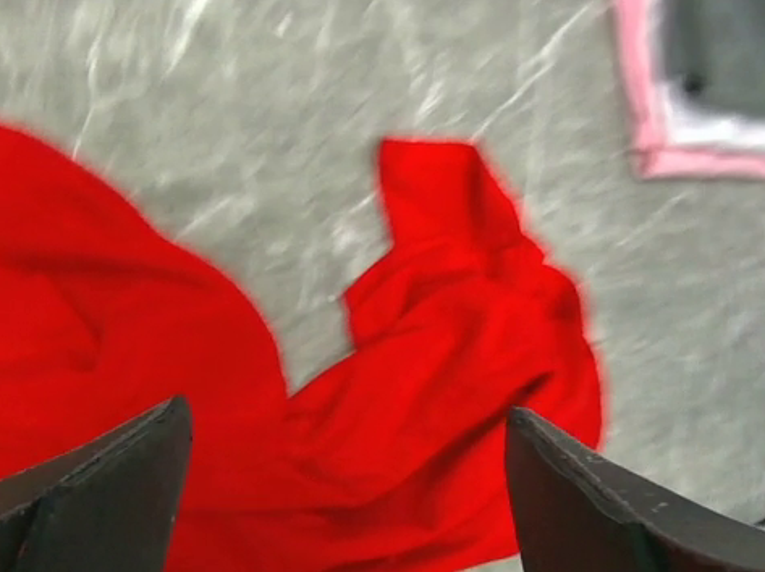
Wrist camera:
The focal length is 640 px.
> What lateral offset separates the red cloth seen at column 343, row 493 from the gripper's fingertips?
left: 9 millimeters
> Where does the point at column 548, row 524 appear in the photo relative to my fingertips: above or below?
below
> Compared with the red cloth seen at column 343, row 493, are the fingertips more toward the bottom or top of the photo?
top
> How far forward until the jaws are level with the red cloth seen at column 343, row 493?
61 millimeters
